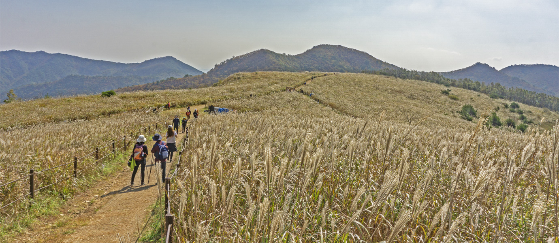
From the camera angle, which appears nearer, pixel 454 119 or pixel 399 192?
pixel 399 192

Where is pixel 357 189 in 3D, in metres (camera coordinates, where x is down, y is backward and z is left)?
(1.21, -4.29, -1.38)

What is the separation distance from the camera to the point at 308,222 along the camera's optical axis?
345 centimetres

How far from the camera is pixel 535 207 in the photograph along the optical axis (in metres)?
2.35

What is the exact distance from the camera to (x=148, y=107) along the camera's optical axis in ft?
109

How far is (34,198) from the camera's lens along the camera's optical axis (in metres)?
6.75

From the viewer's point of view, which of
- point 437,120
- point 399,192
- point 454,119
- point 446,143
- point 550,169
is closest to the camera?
point 550,169

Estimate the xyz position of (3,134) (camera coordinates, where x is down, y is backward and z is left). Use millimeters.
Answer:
(740, -14070, 16011)

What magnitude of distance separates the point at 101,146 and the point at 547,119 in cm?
11674

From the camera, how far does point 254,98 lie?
4778 cm

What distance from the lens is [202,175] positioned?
432 centimetres

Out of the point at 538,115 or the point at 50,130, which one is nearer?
the point at 50,130

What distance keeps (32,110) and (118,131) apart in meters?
23.9

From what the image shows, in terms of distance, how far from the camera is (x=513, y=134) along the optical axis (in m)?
11.8

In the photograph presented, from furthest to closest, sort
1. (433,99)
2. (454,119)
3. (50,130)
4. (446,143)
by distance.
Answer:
(433,99)
(454,119)
(50,130)
(446,143)

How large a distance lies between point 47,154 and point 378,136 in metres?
10.8

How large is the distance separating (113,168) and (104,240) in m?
6.10

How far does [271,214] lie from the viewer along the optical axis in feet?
11.5

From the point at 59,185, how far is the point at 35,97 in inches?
2029

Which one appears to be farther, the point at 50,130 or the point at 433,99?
the point at 433,99

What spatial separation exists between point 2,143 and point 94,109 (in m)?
24.8

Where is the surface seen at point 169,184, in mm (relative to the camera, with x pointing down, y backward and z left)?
(1108, -4297, 1955)

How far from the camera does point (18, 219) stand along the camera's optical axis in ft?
19.8
